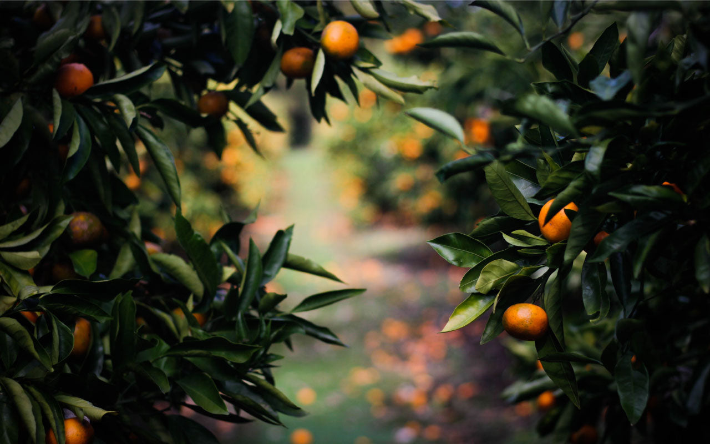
**Question:** What does the dark green leaf at (x=463, y=42) measure lengthwise, in centimeters?
**Answer:** 11.4 centimetres

**Question:** What is the length of the green leaf at (x=213, y=349) at its widest or tallest, whichever is longer, in centimeters?
**Answer:** 12.2 centimetres

**Question:** Would a 3.8 centimetres slot accommodate the orange fruit at (x=525, y=322) widthwise?
**Answer:** no

**Question:** If I'm looking through this camera, how far away is the green leaf at (x=213, y=349), in centimeters?
**Answer:** 88.1 centimetres

